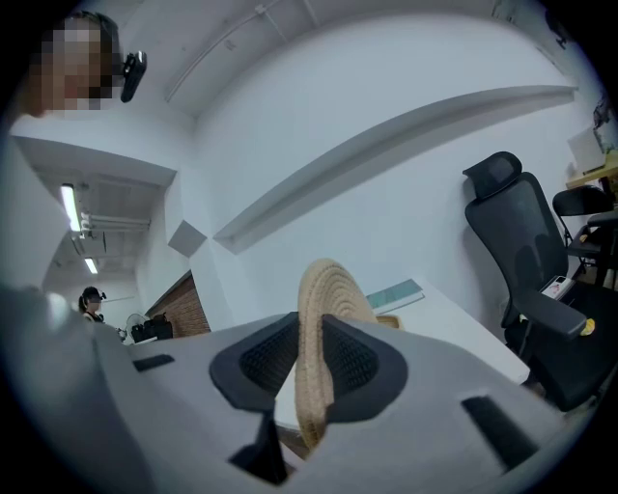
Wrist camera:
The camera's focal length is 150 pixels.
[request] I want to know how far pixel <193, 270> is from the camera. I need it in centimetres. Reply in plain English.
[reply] The range from the camera to pixel <193, 270> is 100.8 cm.
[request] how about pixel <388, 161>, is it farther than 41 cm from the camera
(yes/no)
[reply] yes
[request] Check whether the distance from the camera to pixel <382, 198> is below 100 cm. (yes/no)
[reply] yes
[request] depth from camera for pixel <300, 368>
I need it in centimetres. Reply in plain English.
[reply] Pixel <300, 368> has a depth from the camera of 8.5 cm.
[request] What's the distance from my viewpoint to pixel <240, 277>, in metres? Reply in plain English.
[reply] Pixel <240, 277> sits 0.986 m from the camera.
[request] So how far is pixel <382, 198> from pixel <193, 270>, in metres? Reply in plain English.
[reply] The direct distance between pixel <382, 198> and pixel <193, 270> works out to 1.444 m.
